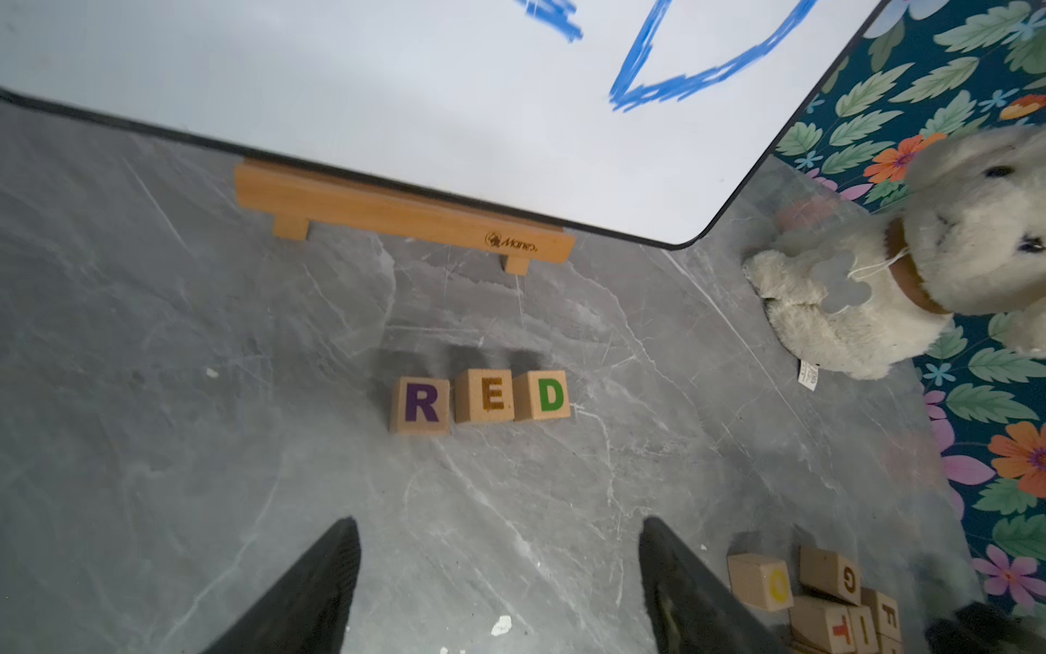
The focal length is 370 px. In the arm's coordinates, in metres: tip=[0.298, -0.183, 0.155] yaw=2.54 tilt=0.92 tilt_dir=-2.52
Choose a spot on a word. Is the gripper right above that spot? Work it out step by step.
Word: pixel (681, 87)
Spot straight below the gripper: (406, 508)
Offset right in the picture ≈ 0.110 m
Offset up in the picture ≈ 0.209 m
Picture right, in the arm's axes = (cos(yaw), sin(yaw)) = (cos(2.54), sin(2.54)) = (-0.824, 0.566)
Picture up, in the arm's axes = (-sin(yaw), cos(yaw)) = (-0.566, -0.824)
Move = offset right × picture right + offset up × picture up = 0.110 × (-0.824, 0.566) + 0.209 × (-0.566, -0.824) = (-0.209, -0.110) m
Goal = tip + move = (0.298, -0.183) + (-0.209, -0.110) = (0.089, -0.293) m
Length of the move = √((-0.209)² + (-0.110)²) = 0.236 m
Lined up (within 0.02 m)? 0.236 ≥ 0.02, so no
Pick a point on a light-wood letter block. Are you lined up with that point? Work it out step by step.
Light-wood letter block: pixel (760, 587)
Spot straight below the gripper: (406, 508)
Offset right in the picture ≈ 0.263 m
Offset up in the picture ≈ -0.057 m
Picture right, in the arm's axes = (cos(yaw), sin(yaw)) = (cos(2.54), sin(2.54)) = (-0.824, 0.566)
Picture up, in the arm's axes = (-sin(yaw), cos(yaw)) = (-0.566, -0.824)
Move = offset right × picture right + offset up × picture up = 0.263 × (-0.824, 0.566) + (-0.057) × (-0.566, -0.824) = (-0.184, 0.196) m
Goal = tip + move = (0.298, -0.183) + (-0.184, 0.196) = (0.114, 0.013) m
Length of the move = √((-0.184)² + 0.196²) = 0.269 m
Lined up (within 0.02 m)? 0.269 ≥ 0.02, so no
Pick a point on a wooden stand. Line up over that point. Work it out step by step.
Wooden stand: pixel (303, 196)
Spot straight below the gripper: (406, 508)
Offset right in the picture ≈ -0.075 m
Offset up in the picture ≈ 0.139 m
Picture right, in the arm's axes = (cos(yaw), sin(yaw)) = (cos(2.54), sin(2.54)) = (-0.824, 0.566)
Picture up, in the arm's axes = (-sin(yaw), cos(yaw)) = (-0.566, -0.824)
Move = offset right × picture right + offset up × picture up = -0.075 × (-0.824, 0.566) + 0.139 × (-0.566, -0.824) = (-0.017, -0.157) m
Goal = tip + move = (0.298, -0.183) + (-0.017, -0.157) = (0.281, -0.340) m
Length of the move = √((-0.017)² + (-0.157)²) = 0.158 m
Lined up to begin with (within 0.02 m)? 0.158 ≥ 0.02, so no
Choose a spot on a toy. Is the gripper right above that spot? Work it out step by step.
Toy: pixel (931, 237)
Spot straight below the gripper: (406, 508)
Offset right in the picture ≈ 0.349 m
Offset up in the picture ≈ 0.173 m
Picture right, in the arm's axes = (cos(yaw), sin(yaw)) = (cos(2.54), sin(2.54)) = (-0.824, 0.566)
Picture up, in the arm's axes = (-sin(yaw), cos(yaw)) = (-0.566, -0.824)
Move = offset right × picture right + offset up × picture up = 0.349 × (-0.824, 0.566) + 0.173 × (-0.566, -0.824) = (-0.385, 0.055) m
Goal = tip + move = (0.298, -0.183) + (-0.385, 0.055) = (-0.087, -0.128) m
Length of the move = √((-0.385)² + 0.055²) = 0.389 m
Lined up (within 0.02 m)? 0.389 ≥ 0.02, so no
